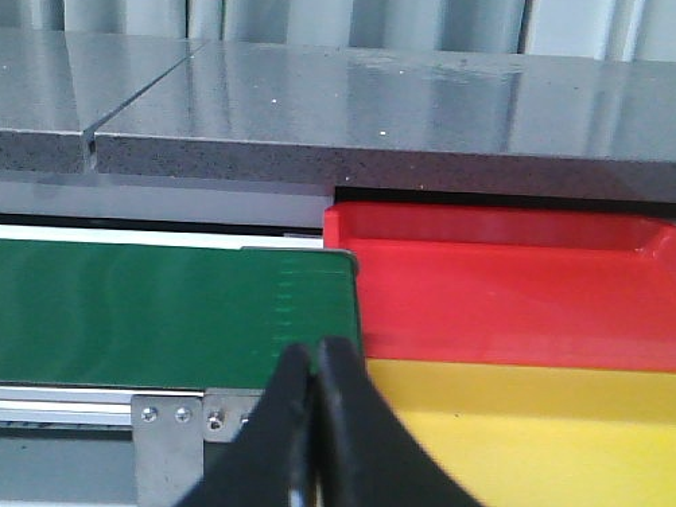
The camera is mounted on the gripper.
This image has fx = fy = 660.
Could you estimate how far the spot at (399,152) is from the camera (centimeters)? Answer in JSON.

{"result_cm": 58.6}

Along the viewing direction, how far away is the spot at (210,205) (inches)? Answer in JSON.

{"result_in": 24.5}

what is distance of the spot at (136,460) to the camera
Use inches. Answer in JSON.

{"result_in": 12.7}

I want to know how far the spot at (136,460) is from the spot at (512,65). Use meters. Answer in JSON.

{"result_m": 0.903}

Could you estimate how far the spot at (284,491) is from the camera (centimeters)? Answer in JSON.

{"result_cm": 7.2}

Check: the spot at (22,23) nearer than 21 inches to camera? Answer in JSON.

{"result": false}

